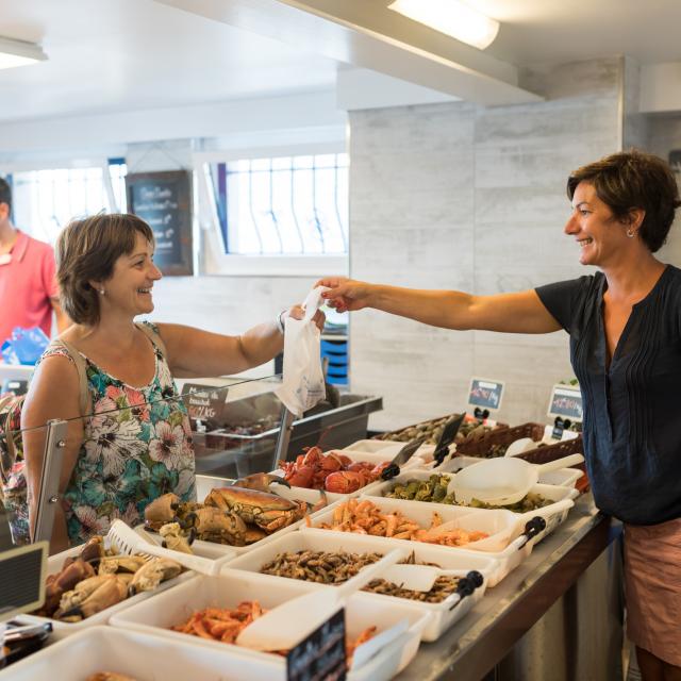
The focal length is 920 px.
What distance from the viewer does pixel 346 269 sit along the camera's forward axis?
24.2 ft

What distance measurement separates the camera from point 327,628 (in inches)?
52.1

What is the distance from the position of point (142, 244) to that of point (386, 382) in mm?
3725

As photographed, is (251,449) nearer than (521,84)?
Yes

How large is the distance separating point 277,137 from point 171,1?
15.4ft

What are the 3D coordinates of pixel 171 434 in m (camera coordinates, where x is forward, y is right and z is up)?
(2.35, -0.43, -0.24)

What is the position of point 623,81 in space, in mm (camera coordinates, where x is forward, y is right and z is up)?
(5258, 1619, 1485)

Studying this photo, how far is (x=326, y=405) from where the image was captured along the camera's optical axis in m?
3.32

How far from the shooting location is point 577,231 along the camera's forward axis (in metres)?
2.55

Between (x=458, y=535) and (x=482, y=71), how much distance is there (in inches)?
129

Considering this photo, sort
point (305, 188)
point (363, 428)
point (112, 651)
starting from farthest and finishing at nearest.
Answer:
point (305, 188) → point (363, 428) → point (112, 651)

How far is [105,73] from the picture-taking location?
19.7 ft

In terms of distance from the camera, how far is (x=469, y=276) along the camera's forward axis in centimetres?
579

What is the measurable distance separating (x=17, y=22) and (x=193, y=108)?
3009mm

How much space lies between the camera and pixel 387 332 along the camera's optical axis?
6125 mm

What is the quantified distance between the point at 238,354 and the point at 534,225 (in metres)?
3.09

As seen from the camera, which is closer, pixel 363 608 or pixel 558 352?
pixel 363 608

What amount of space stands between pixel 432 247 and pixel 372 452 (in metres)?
3.11

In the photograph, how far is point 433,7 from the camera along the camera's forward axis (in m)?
3.71

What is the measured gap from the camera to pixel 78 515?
204cm

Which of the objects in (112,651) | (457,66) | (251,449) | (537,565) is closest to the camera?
(112,651)

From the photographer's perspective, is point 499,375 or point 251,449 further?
point 499,375

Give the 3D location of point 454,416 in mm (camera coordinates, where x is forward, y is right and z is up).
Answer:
(3148, 393, -261)
